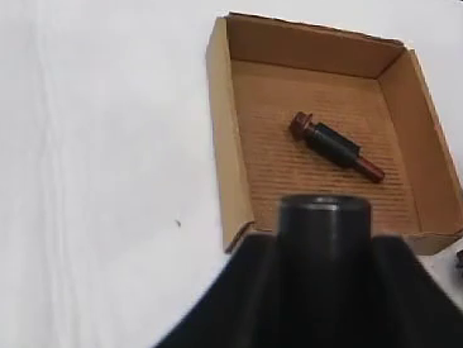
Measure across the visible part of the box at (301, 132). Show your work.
Physical size ≈ 16.1 cm
Edge pixels: (213, 130), (445, 137)
Apparent size = sqrt((445 - 213)^2 + (137 - 130)^2) = 232 px
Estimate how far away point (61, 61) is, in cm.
39.3
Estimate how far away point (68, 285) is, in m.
0.319
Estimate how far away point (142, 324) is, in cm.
32.3
